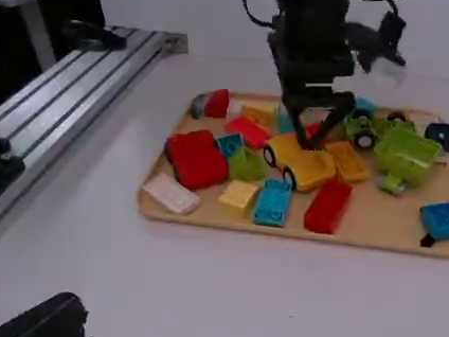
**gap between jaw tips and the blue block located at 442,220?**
around 38 centimetres

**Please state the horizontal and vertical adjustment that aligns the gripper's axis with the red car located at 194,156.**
left by 11 centimetres / down by 14 centimetres

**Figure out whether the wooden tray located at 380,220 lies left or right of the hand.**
right

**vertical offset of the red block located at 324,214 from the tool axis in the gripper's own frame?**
down by 17 centimetres

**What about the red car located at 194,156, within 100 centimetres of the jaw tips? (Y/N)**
Y

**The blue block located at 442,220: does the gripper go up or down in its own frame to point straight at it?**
down

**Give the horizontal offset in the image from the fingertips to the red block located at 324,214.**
right by 4 centimetres

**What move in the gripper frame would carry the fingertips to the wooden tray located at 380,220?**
right by 11 centimetres / down by 19 centimetres / forward by 32 centimetres

